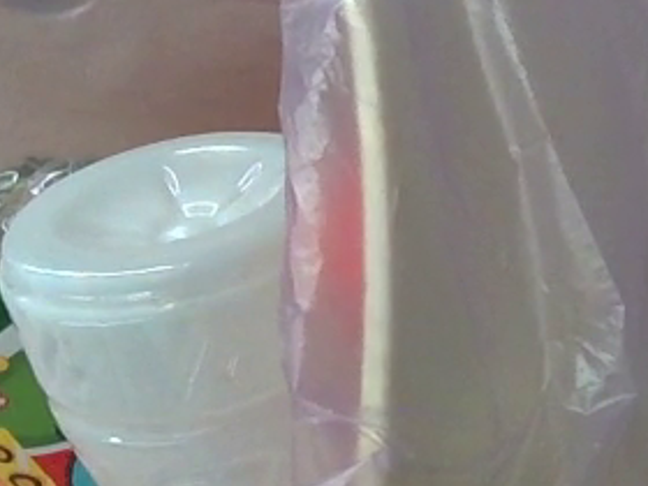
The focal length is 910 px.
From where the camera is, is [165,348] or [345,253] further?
[165,348]

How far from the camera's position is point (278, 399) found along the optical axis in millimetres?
155

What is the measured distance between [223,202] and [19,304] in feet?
0.12

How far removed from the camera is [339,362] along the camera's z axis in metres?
0.08

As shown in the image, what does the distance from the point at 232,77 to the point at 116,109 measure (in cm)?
3.8

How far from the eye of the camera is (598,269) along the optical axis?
0.09 meters

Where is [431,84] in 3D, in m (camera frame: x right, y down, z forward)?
(0.011, -0.016, 0.088)

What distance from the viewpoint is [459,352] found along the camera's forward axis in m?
0.08

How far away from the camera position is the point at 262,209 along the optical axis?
0.15 metres

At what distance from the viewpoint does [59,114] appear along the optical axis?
293 mm

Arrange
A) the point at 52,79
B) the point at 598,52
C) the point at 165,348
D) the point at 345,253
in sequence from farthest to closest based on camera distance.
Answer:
1. the point at 52,79
2. the point at 165,348
3. the point at 598,52
4. the point at 345,253

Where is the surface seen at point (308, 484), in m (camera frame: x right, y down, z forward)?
(-0.001, 0.021, 0.082)

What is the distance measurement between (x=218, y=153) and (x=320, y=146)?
0.08m

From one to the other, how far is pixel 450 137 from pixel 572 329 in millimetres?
23

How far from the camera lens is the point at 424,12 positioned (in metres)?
0.09

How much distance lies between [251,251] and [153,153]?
1.39 inches

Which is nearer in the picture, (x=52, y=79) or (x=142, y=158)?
(x=142, y=158)

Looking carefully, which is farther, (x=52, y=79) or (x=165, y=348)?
(x=52, y=79)

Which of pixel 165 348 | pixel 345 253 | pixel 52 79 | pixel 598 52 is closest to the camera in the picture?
pixel 345 253

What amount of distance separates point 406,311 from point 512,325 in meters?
0.01

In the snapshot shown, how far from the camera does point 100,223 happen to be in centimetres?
16.1

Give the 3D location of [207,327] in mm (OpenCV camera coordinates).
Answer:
(-18, 13, 150)

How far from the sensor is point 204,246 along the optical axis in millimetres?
149
